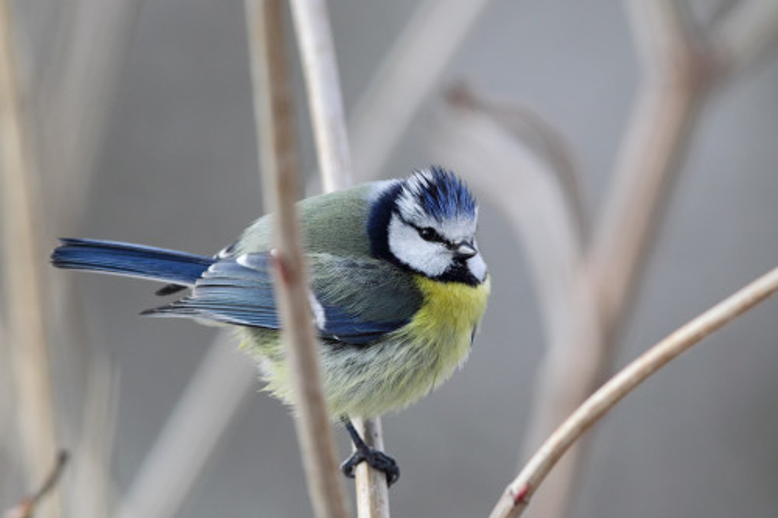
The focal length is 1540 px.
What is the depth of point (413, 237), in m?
0.398
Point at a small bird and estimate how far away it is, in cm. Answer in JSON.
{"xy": [357, 291], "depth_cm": 38.9}
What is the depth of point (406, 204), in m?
0.395
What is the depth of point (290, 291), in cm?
24.2
